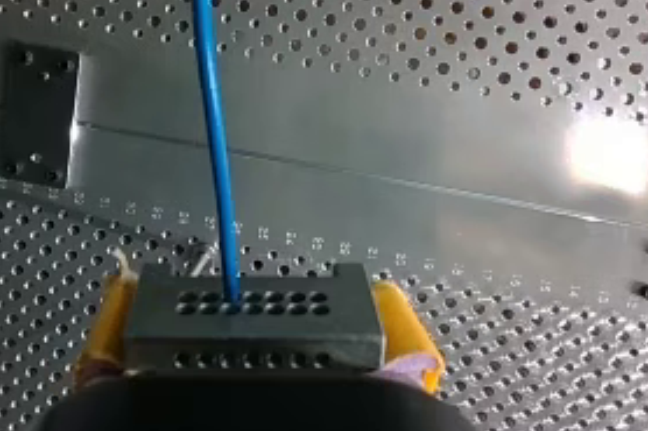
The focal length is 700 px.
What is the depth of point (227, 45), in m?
0.486
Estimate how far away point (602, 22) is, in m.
0.454
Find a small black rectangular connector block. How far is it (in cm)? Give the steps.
Position in the image: (43, 68)
Edges: (29, 179), (43, 47)
Size in pixels = √((43 - 29)² + (179 - 47)²) = 133 px
True size ≈ 9.6 cm
Distance = focal length · true size / size in pixels = 700 · 9.6 / 133 = 50.5 cm
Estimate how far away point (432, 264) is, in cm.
49.8
